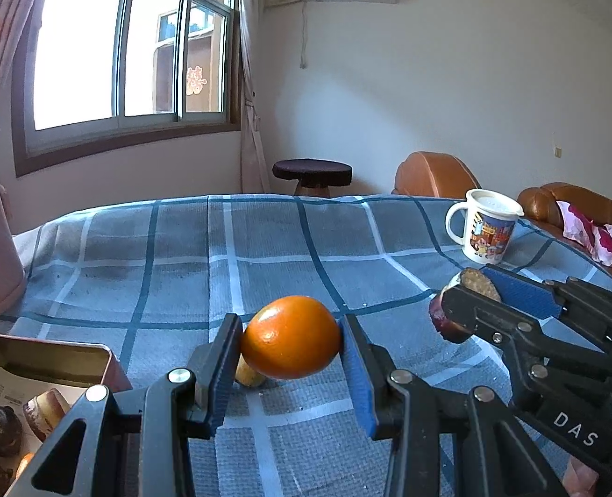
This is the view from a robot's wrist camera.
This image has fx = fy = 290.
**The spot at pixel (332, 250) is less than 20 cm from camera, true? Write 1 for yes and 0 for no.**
0

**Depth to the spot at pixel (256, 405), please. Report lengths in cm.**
17.1 cm

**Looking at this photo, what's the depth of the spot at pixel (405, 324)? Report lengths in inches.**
10.1 in

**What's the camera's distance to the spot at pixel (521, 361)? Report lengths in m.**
0.078 m

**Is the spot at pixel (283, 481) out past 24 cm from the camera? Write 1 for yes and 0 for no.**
0

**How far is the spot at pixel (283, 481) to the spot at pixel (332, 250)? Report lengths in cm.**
29.0 cm

